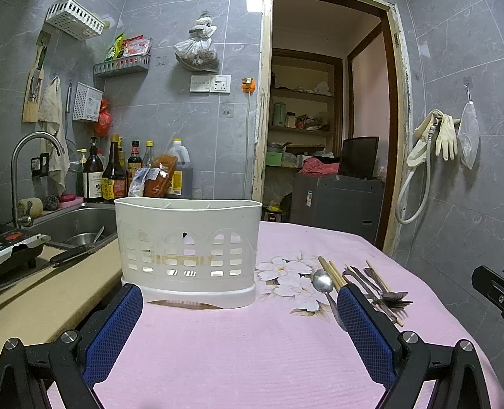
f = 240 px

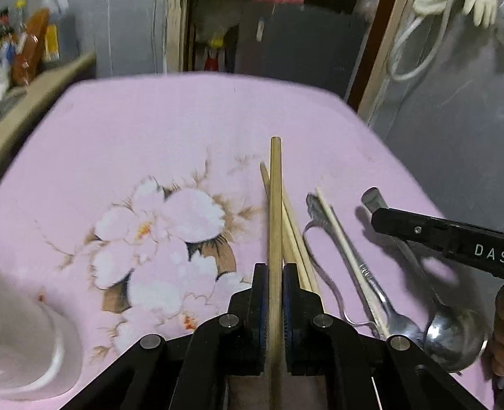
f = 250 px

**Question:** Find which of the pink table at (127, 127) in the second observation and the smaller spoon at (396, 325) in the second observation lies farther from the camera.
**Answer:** pink table

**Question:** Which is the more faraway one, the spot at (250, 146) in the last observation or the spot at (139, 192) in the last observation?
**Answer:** spot at (250, 146) in the last observation

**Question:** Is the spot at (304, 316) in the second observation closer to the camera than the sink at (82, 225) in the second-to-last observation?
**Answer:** yes

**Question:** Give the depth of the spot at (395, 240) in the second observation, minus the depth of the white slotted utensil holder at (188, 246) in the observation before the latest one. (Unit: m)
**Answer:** -0.080

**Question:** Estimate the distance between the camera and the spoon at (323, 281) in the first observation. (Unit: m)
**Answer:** 0.345

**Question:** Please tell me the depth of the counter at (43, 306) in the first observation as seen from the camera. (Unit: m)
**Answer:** 0.190

